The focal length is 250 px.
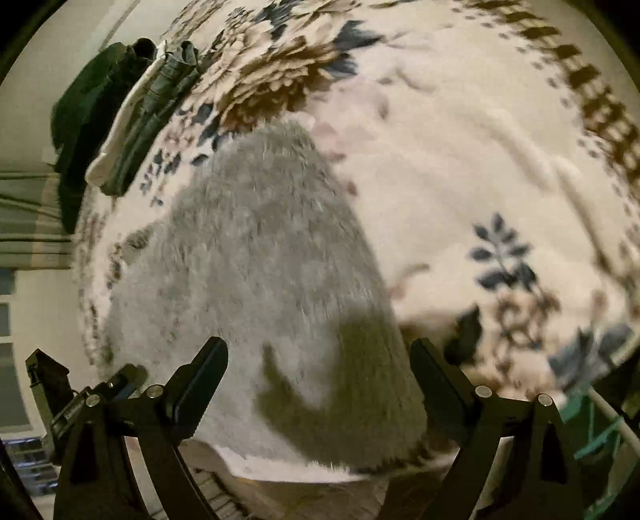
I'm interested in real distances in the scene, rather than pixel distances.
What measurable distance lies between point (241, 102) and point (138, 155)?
0.31m

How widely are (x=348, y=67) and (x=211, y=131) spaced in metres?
0.19

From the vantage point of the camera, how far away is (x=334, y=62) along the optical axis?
0.576 feet

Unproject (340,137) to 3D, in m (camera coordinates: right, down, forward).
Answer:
(0.018, -0.110, 0.181)

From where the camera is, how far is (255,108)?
21.8cm

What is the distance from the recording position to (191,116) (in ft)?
0.94

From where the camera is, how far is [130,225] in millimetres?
378

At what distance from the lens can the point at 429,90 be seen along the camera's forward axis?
14.4 centimetres

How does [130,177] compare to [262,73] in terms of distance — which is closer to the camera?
[262,73]

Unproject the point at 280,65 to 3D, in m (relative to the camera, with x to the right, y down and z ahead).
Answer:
(-0.043, -0.234, 0.205)

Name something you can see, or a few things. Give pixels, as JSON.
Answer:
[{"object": "flowered bedspread", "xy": [460, 160]}]

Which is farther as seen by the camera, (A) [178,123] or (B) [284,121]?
(A) [178,123]

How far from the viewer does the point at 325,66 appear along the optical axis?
181 mm

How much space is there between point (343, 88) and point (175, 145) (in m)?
0.28

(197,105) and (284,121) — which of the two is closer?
(284,121)

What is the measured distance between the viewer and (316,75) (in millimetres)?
185

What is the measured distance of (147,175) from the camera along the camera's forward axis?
13.88 inches

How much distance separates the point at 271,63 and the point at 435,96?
0.650ft
